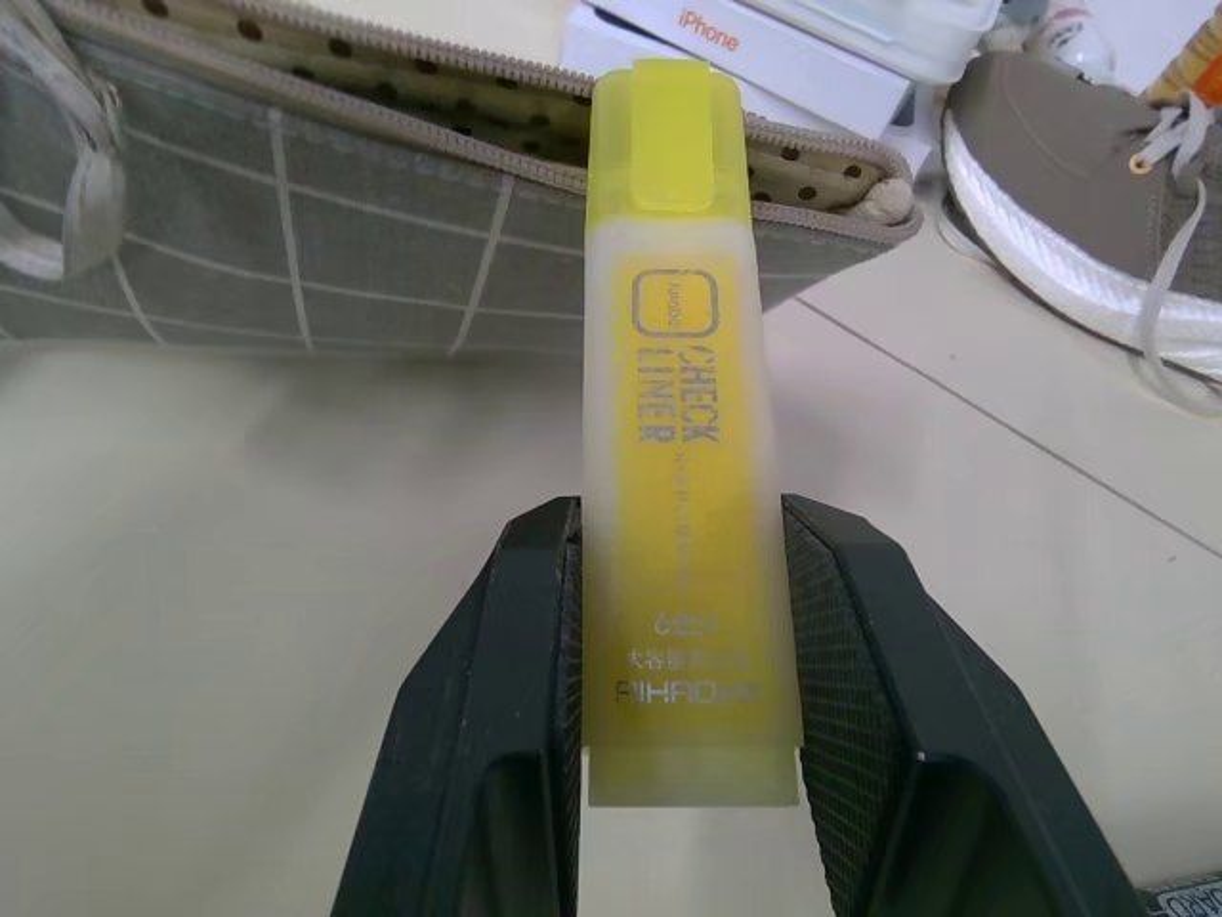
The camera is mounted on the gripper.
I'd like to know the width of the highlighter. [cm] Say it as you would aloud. two centimetres
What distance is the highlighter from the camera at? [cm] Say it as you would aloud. eight centimetres
